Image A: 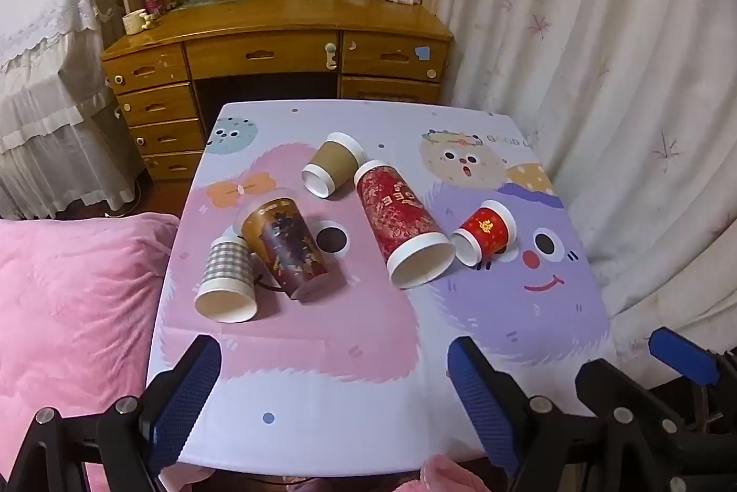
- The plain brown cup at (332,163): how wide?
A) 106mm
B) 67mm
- B
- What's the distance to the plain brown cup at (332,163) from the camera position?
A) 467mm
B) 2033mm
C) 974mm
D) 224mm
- A
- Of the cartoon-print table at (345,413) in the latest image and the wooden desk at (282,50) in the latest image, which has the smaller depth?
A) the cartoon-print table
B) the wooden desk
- A
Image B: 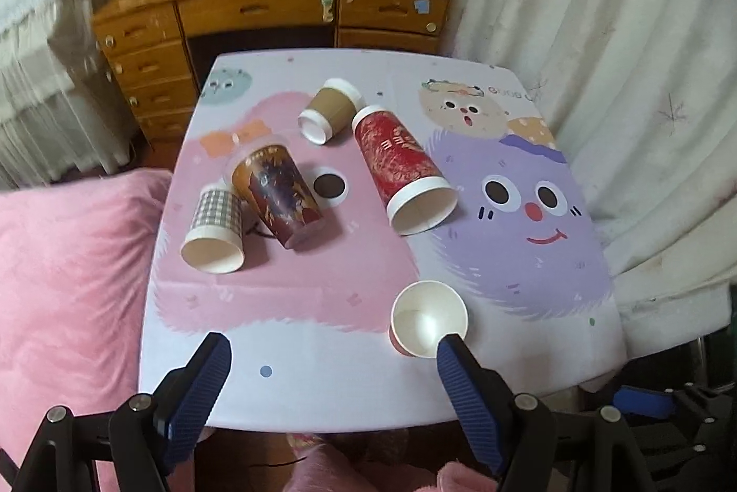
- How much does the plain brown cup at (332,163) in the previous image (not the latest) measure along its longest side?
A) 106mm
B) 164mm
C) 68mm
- A
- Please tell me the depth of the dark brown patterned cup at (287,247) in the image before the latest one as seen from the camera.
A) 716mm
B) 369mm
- B
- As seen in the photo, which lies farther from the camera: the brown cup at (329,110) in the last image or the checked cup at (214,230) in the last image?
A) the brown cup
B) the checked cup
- A
